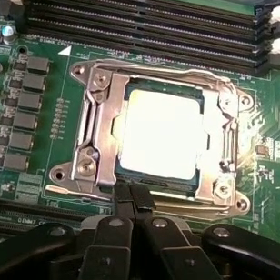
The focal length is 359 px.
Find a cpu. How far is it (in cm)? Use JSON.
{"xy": [162, 132], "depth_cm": 18.0}
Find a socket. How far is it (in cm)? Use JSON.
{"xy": [88, 137], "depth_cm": 17.9}
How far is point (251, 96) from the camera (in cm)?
19.9
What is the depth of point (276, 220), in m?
0.181
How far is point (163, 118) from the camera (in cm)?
18.2
